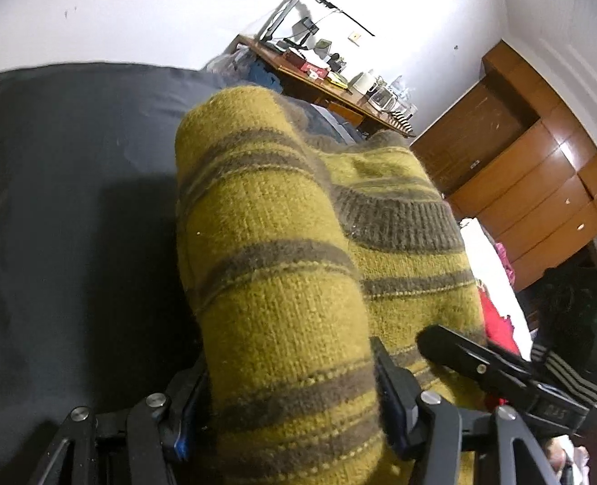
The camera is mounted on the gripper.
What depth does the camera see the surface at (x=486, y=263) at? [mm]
1271 mm.
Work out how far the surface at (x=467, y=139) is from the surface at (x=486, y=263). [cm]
Around 280 cm.
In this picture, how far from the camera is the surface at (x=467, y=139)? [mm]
Approximately 3186 mm.
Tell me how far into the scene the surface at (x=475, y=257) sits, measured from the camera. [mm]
Close to 1182 mm.
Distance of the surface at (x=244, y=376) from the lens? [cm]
7 cm.
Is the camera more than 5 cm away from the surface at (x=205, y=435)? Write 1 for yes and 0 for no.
1
